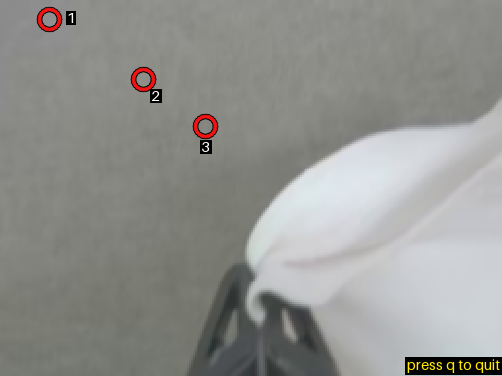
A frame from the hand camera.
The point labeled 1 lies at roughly twenty-eight centimetres from the camera.
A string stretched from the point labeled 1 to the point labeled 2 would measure eight centimetres.
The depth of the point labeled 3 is twenty-four centimetres.
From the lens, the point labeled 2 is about twenty-six centimetres away.
